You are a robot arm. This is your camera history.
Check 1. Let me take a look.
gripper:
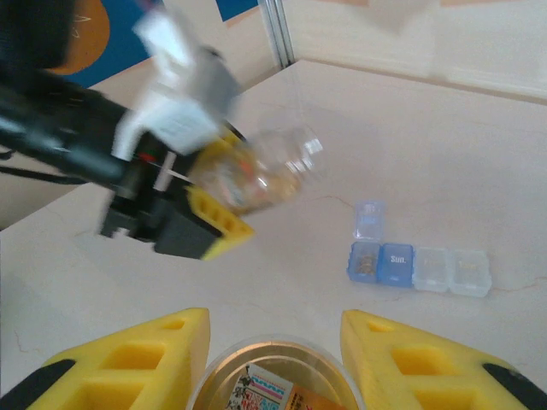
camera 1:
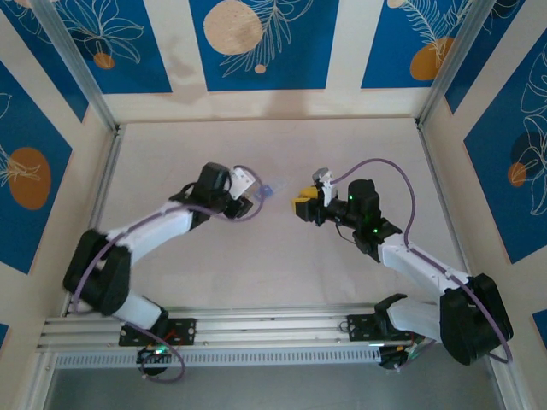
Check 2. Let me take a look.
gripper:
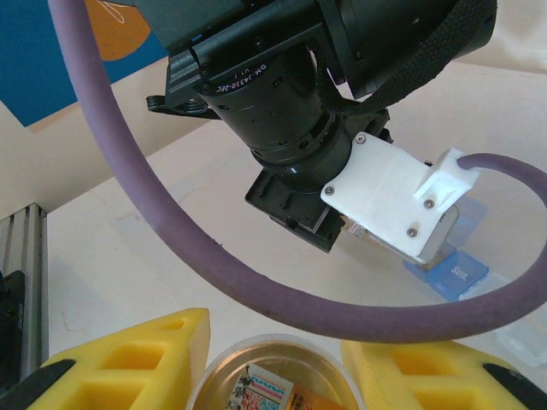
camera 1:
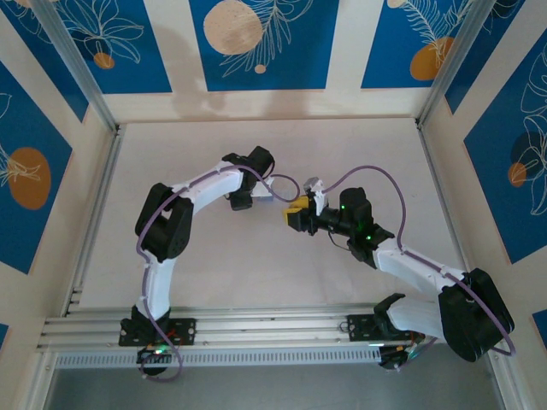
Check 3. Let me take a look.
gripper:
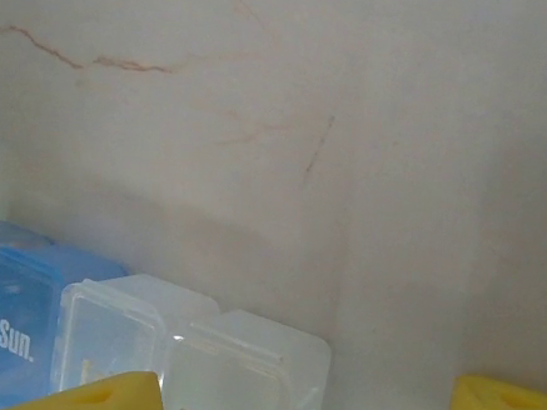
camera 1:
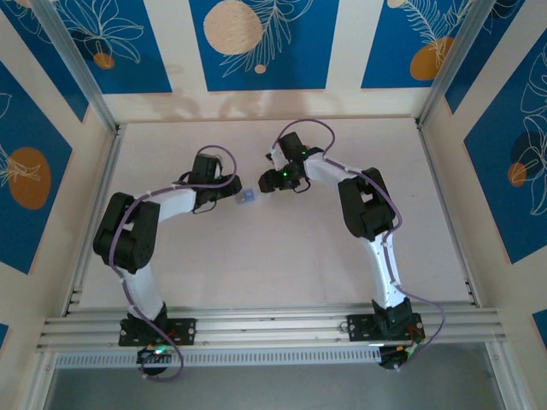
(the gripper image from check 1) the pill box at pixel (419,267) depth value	0.293 meters
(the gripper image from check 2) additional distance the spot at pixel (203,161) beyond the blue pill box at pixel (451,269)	0.297 meters
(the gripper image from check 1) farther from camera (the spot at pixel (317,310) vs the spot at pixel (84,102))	The spot at pixel (317,310)
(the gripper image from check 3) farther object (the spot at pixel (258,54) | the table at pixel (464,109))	The spot at pixel (258,54)
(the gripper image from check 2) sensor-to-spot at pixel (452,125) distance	0.433 meters
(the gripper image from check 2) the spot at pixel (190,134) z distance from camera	0.656 meters
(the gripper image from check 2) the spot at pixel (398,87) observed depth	0.131 meters
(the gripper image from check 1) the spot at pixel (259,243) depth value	0.394 meters
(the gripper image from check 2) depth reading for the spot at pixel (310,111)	0.169 meters
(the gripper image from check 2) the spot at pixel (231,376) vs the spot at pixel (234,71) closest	The spot at pixel (231,376)
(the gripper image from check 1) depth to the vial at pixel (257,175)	0.217 meters
